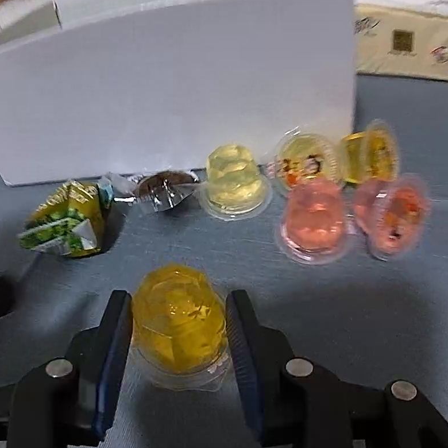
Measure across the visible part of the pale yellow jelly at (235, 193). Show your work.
Physical size ≈ 4.5 cm
Edges: (212, 152), (249, 216)
Size in the image = √((249 - 212)² + (216 - 152)²) = 74 px
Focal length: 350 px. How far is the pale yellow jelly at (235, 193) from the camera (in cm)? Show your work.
Depth = focal length × physical size / size in the image = 350 × 4.5 / 74 = 21.3 cm
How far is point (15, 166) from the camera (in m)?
0.272
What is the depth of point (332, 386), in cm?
6.7
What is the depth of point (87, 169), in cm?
26.2
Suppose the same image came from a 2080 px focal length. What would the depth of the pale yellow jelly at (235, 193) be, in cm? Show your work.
Depth = focal length × physical size / size in the image = 2080 × 4.5 / 74 = 126.5 cm
